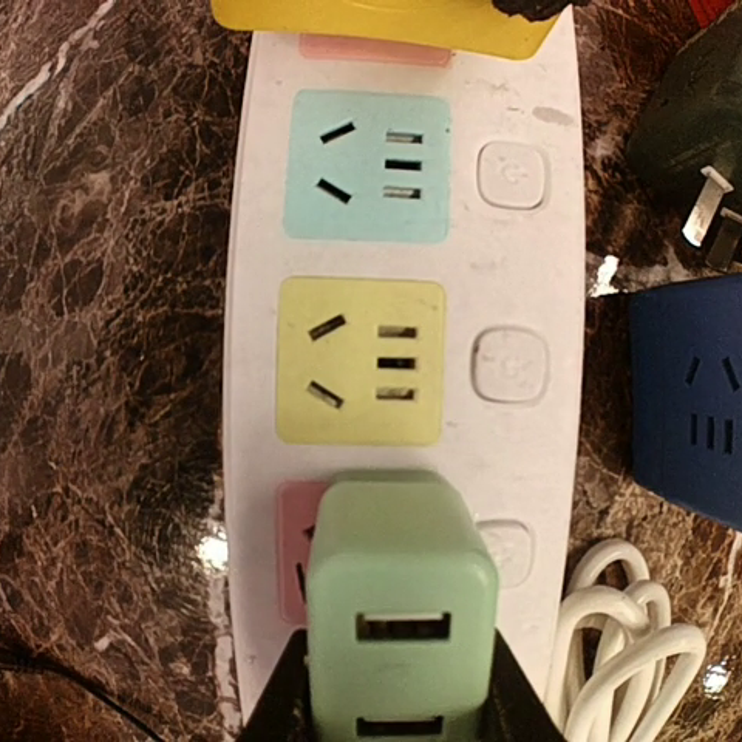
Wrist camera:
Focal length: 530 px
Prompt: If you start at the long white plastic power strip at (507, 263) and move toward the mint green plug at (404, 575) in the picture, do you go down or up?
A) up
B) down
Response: B

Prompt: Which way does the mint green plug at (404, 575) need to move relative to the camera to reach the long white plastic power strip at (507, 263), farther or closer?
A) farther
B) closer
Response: A

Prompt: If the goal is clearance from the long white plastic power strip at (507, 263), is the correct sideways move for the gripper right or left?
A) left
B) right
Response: A

